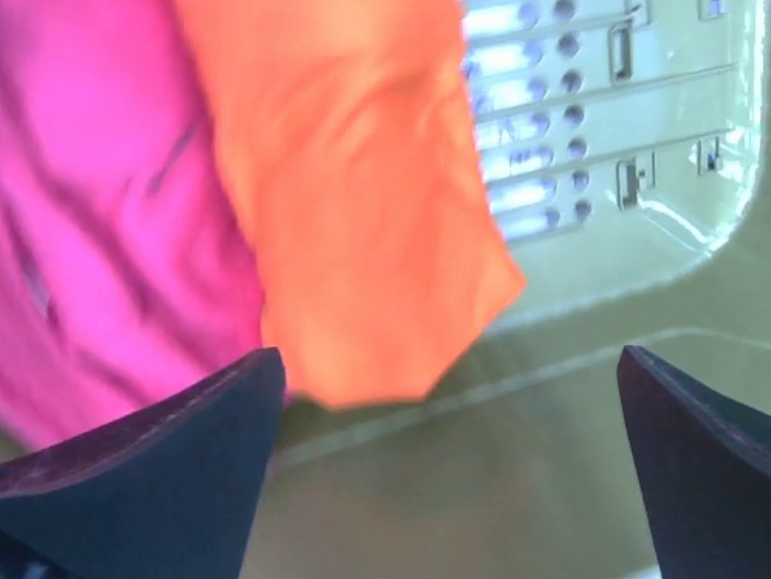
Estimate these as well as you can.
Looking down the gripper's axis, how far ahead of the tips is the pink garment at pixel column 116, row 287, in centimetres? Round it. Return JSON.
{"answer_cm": 5}
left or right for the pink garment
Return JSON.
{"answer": "left"}
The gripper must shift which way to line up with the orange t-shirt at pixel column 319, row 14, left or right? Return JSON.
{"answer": "left"}
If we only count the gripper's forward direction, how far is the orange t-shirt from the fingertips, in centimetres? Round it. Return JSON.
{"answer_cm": 10}
